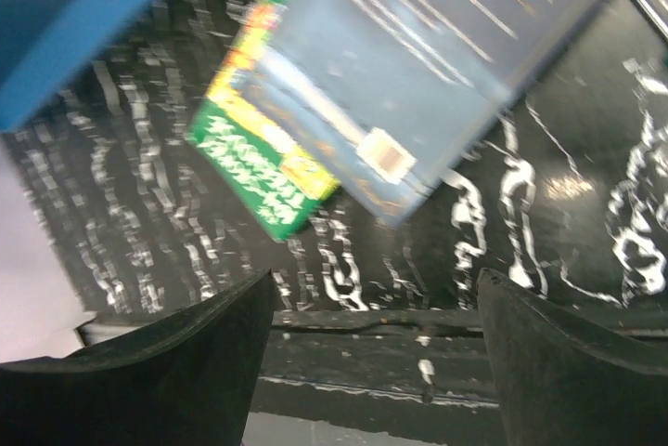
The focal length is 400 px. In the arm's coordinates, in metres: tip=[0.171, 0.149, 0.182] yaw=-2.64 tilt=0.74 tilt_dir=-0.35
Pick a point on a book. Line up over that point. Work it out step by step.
Book: at (282, 183)
Where the gripper would land: (486, 184)
Error right in the image ≈ -0.164 m
Error up in the image ≈ -0.013 m
Image right, in the arm's axes = (cos(yaw), sin(yaw)) = (cos(-2.64), sin(-2.64)) = (-0.877, -0.481)
Image up, in the arm's axes = (-sin(yaw), cos(yaw)) = (0.481, -0.877)
Move = error right × image right + error up × image up = -0.164 × (-0.877, -0.481) + (-0.013) × (0.481, -0.877) = (0.138, 0.090) m
New position = tip + move = (0.171, 0.149) + (0.138, 0.090) = (0.309, 0.239) m
Length of the move = √(0.138² + 0.090²) = 0.165 m
Already lined up (within 0.02 m)? 0.165 ≥ 0.02, so no
